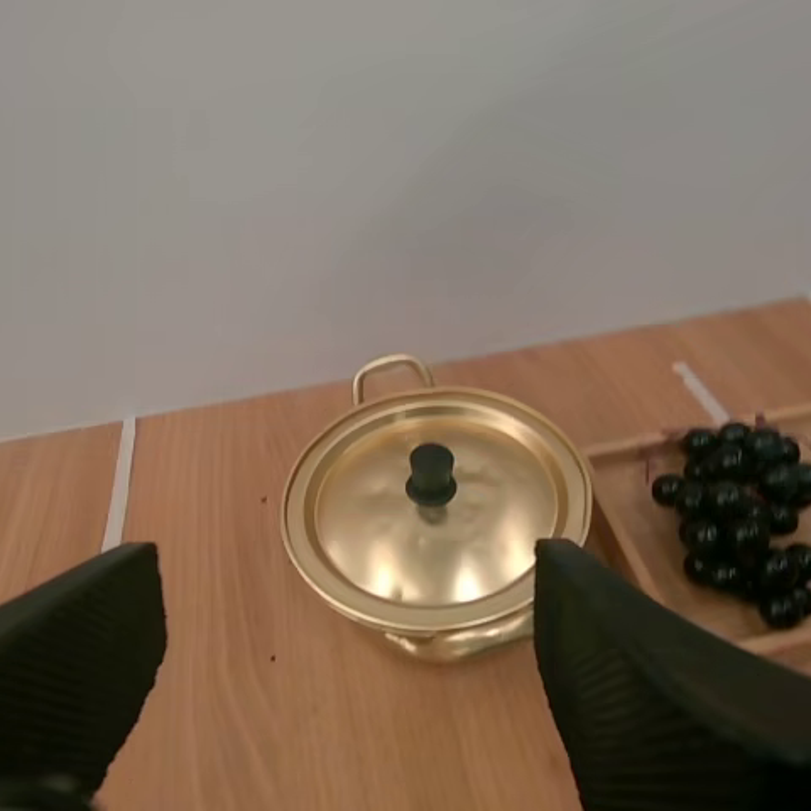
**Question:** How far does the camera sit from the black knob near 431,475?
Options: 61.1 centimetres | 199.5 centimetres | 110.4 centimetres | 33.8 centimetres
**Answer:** 33.8 centimetres

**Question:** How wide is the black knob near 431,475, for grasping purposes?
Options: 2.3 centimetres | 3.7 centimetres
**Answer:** 2.3 centimetres

